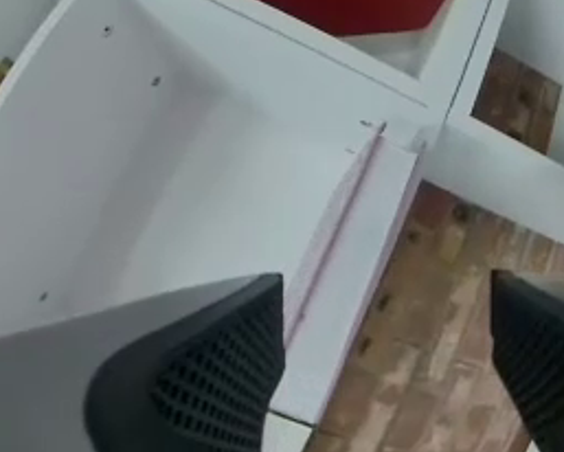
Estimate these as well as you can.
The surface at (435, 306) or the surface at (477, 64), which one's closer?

The surface at (477, 64)

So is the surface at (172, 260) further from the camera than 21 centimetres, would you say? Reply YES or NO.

YES

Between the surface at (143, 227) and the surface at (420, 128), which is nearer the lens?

The surface at (420, 128)

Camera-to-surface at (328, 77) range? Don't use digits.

Twenty-three centimetres

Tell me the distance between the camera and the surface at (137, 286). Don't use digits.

Forty-eight centimetres

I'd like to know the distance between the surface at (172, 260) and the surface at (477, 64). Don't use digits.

Forty-four centimetres

